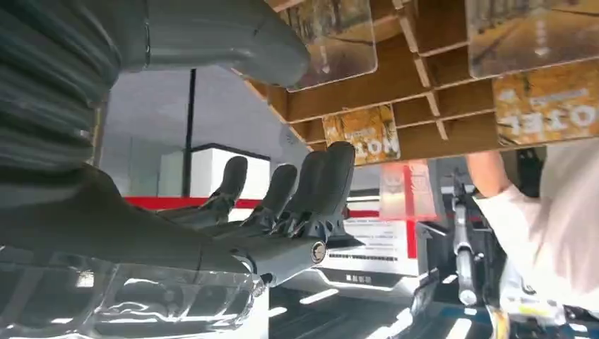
Next: depth of point 554,316 minus depth of point 463,13. No need to be exact.
Answer: 1467 millimetres
Which is nearer to us in this shot, point 555,17 or point 419,210?
Answer: point 555,17
Need depth of point 339,107 from the camera. No need to be exact.
Answer: 220 millimetres
Tell me if point 316,80 is beyond 400 millimetres from the camera.
Answer: nope
In this image, is point 344,37 over 340 millimetres away from the camera?
Answer: nope
